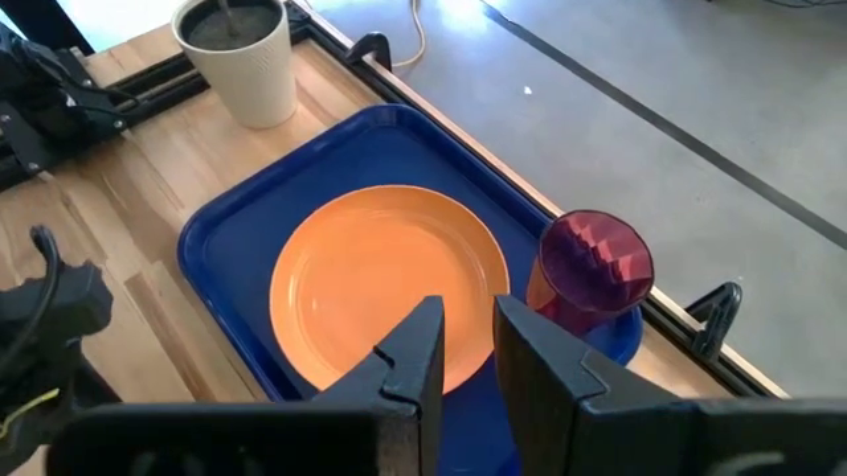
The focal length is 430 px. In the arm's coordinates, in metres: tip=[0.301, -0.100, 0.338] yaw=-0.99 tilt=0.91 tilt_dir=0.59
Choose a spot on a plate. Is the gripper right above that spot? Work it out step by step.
Plate: pixel (392, 246)
Going straight down, the gripper lands at: (447, 449)
Gap right in the picture: about -0.062 m
Gap up in the picture: about 0.214 m
Picture right, in the arm's axes = (cos(yaw), sin(yaw)) = (cos(-0.99), sin(-0.99)) = (0.549, -0.836)
Picture up, in the arm's axes = (-sin(yaw), cos(yaw)) = (0.836, 0.549)
Move = gap right * picture right + gap up * picture up = -0.062 * (0.549, -0.836) + 0.214 * (0.836, 0.549) = (0.145, 0.169) m
New position = tip + move = (0.301, -0.100) + (0.145, 0.169) = (0.446, 0.069) m
Length of the move = sqrt(0.145^2 + 0.169^2) = 0.223 m
Lined up (within 0.02 m)? 0.223 >= 0.02, so no
